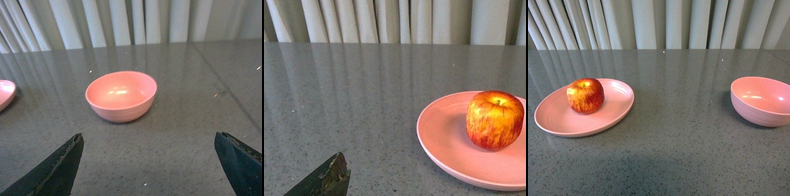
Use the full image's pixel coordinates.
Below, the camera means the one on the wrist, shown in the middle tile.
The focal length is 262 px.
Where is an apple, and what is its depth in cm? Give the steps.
Position in the image: (494, 119)
Endpoints: (489, 150), (499, 91)
Apparent span = √((499 - 489)² + (150 - 91)²) = 60 px
Physical span ≈ 7.3 cm
Distance from the camera = focal length · physical span / apparent span = 262 · 7.3 / 60 = 31.9 cm
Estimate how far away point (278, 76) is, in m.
0.531
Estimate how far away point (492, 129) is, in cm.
29.3
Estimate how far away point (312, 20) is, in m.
0.684
